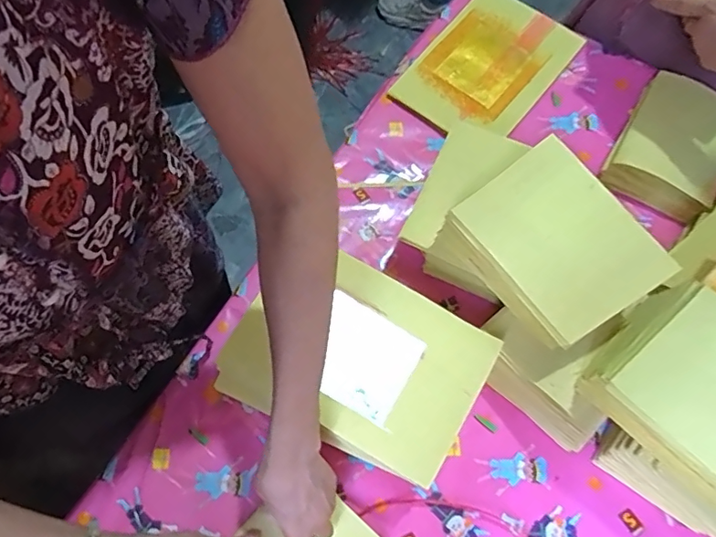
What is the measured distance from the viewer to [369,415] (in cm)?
48.6

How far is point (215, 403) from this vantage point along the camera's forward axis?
56.1 centimetres

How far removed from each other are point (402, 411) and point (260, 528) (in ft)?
0.631

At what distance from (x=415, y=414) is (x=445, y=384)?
4.1cm

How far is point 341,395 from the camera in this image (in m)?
0.489

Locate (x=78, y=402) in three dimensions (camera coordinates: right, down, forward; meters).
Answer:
(-0.484, 0.233, 0.831)

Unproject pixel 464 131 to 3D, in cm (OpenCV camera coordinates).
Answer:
(12.6, -16.9, 67.0)

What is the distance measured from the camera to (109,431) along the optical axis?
833 mm

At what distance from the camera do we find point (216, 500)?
0.525 meters

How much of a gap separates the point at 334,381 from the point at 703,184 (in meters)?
0.492

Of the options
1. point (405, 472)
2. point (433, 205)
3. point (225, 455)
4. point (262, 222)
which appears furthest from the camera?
point (433, 205)

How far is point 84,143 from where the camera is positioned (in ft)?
0.752

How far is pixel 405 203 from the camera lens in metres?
0.669

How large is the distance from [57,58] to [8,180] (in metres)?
0.056

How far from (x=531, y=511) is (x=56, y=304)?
50.3 centimetres

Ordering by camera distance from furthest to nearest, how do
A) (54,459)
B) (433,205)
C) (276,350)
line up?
(54,459) → (433,205) → (276,350)

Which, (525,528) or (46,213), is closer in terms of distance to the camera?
(46,213)

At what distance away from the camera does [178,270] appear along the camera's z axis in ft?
1.452

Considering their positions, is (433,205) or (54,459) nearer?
(433,205)

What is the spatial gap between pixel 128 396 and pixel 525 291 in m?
0.696

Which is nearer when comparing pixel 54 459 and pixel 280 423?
pixel 280 423

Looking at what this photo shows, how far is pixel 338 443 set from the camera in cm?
50.0

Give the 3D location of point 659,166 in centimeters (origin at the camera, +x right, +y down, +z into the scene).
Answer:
(34.0, -11.6, 65.7)
